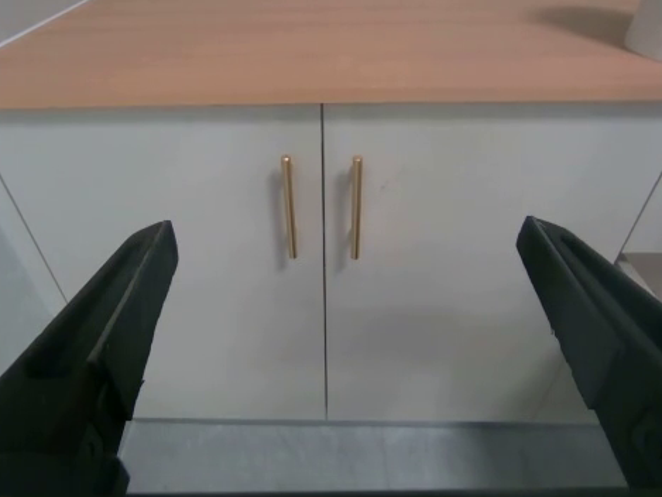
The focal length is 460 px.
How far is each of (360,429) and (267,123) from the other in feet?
2.611

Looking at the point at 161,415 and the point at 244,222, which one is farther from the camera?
the point at 161,415

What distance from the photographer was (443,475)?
0.990 metres

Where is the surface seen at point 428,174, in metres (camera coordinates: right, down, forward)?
(0.119, -0.091, 0.575)

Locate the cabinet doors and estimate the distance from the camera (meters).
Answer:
(318, 278), 0.694 meters

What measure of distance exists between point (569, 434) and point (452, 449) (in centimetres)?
27.3

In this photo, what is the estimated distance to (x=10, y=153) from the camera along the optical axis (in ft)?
1.802

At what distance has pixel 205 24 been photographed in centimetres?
74.7

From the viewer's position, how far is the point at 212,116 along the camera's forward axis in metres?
0.520

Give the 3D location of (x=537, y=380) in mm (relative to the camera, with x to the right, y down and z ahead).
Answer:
(384, 246, 868)

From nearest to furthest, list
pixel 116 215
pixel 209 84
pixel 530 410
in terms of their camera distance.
pixel 209 84, pixel 116 215, pixel 530 410

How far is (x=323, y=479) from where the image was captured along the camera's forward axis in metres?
0.980

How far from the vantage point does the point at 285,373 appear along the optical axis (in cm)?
85.7

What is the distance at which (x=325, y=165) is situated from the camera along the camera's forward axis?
56.7 cm

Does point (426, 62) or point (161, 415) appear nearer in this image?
point (426, 62)

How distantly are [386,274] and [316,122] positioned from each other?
26.2cm

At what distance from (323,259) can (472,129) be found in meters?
0.265

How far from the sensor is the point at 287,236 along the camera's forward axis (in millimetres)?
608
